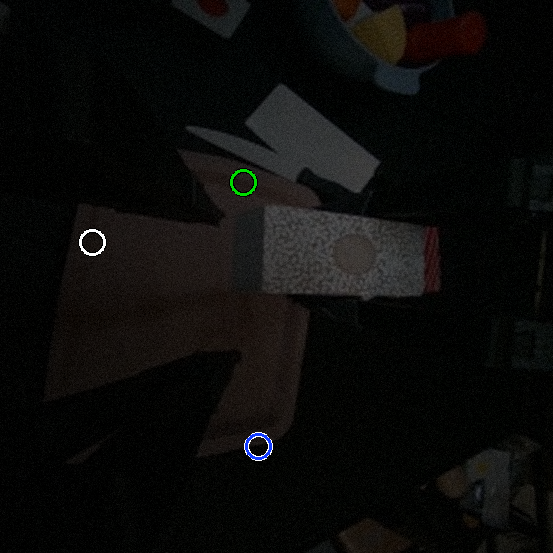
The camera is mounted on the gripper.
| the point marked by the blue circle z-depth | 32.3 cm |
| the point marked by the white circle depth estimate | 26.3 cm |
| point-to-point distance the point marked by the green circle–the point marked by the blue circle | 23.3 cm |
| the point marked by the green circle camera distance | 29.9 cm |
